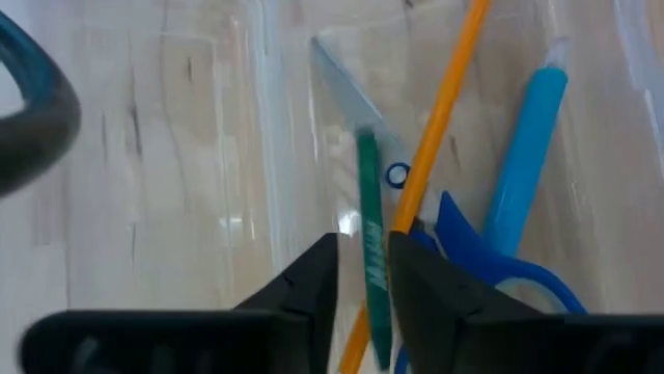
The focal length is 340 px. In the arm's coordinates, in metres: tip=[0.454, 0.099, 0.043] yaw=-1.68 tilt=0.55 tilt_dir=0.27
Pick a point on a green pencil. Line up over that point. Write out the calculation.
Green pencil: pixel (369, 239)
Where the gripper would land: (373, 248)
Offset right in the image: about -0.001 m
Offset up in the image: about 0.004 m
Image right, in the arm's axes = (cos(yaw), sin(yaw)) = (cos(-1.68), sin(-1.68)) = (-0.109, -0.994)
Image up, in the arm's axes = (-sin(yaw), cos(yaw)) = (0.994, -0.109)
Move = offset right * image right + offset up * image up = -0.001 * (-0.109, -0.994) + 0.004 * (0.994, -0.109) = (0.004, 0.001) m
New position = tip + move = (0.454, 0.099) + (0.004, 0.001) = (0.458, 0.100) m
Length of the move = sqrt(0.004^2 + 0.001^2) = 0.004 m
Lined up before moving (within 0.02 m)? 0.004 < 0.02, so yes
